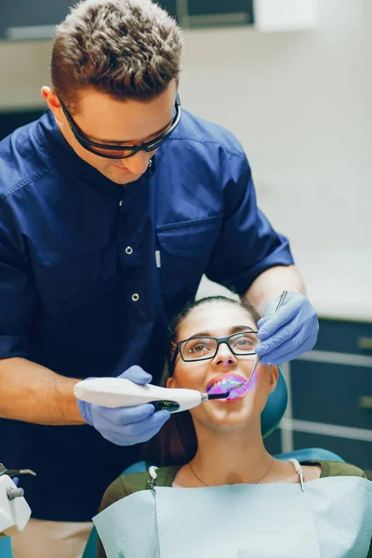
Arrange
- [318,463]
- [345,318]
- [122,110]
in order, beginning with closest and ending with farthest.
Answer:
[122,110]
[318,463]
[345,318]

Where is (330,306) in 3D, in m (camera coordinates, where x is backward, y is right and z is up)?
(-3.09, 0.56, -0.11)

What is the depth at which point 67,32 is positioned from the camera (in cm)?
154

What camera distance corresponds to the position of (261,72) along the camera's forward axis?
11.5 ft

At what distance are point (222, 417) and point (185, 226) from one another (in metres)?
0.46

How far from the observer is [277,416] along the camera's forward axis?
2000 millimetres

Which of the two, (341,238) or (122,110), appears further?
(341,238)

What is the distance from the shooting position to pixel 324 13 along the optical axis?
337 centimetres

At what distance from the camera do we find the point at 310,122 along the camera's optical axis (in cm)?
350

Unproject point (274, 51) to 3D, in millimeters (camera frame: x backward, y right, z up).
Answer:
(-3451, 383, 979)

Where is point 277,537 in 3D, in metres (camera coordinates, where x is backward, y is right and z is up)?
(-1.70, 0.19, -0.55)

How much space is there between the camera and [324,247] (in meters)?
3.62

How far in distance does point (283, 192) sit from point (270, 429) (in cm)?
183

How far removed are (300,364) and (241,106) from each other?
1187 mm

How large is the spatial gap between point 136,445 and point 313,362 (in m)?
1.28

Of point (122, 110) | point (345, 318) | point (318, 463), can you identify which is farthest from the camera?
point (345, 318)

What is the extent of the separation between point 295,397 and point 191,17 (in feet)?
5.15

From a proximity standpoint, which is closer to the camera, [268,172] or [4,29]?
[4,29]

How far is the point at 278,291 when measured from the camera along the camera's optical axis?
196 cm

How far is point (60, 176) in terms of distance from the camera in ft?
5.91

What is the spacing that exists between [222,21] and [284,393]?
5.68 ft

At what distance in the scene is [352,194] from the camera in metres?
3.53

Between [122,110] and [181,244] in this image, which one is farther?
[181,244]
